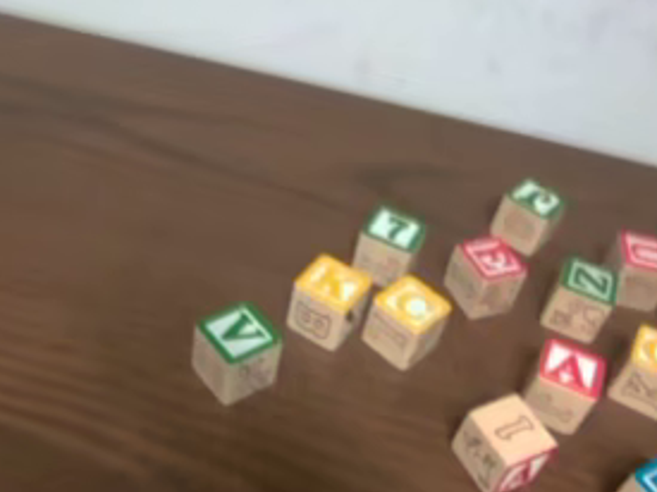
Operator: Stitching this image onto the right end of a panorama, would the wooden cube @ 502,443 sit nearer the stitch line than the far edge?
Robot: no
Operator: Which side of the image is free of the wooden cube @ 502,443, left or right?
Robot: left
